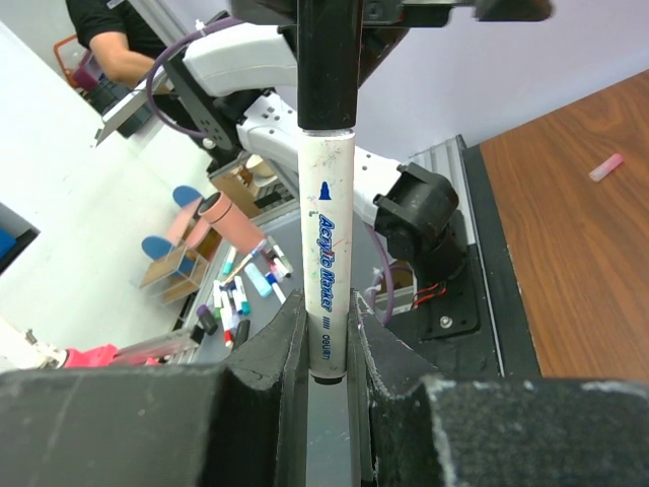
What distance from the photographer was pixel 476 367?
1.325 feet

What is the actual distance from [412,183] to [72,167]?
7.924ft

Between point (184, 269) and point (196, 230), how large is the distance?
0.303 m

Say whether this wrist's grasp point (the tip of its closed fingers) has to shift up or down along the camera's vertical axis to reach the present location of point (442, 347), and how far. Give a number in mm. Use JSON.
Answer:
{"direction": "down", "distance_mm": 90}

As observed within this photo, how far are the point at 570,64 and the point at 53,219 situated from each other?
7.729ft

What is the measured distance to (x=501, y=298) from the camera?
0.444 metres

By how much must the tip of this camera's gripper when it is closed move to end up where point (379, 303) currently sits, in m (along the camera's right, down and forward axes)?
(0.065, 0.055, 0.386)

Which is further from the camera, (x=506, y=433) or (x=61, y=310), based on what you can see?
(x=61, y=310)

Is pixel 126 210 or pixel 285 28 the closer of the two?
pixel 285 28

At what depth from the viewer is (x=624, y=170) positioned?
45.9 cm

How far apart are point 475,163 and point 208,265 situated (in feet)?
6.530

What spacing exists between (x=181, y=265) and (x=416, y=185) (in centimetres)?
207.2

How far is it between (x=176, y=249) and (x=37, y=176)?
0.789m

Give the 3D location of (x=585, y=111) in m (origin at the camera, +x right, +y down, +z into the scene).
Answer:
(0.360, -0.197, 0.560)

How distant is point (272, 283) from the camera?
0.703m

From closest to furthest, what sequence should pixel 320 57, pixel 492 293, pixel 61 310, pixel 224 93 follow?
pixel 320 57 < pixel 224 93 < pixel 492 293 < pixel 61 310

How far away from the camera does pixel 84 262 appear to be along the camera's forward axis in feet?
7.047

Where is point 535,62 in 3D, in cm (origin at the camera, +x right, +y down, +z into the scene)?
(30.5, -28.0, 59.0)

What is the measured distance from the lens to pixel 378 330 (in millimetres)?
102

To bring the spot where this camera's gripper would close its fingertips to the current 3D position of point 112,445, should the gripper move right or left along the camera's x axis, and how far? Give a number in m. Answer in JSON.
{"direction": "left", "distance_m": 0.016}

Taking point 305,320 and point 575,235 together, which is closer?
point 305,320

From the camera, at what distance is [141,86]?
2.732 feet

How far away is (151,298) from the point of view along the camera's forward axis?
2.416 metres

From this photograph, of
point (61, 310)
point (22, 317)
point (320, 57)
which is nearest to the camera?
point (320, 57)

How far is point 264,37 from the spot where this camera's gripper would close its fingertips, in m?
0.245

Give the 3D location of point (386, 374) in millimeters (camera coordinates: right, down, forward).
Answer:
(10, 23, 72)

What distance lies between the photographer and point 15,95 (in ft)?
6.799
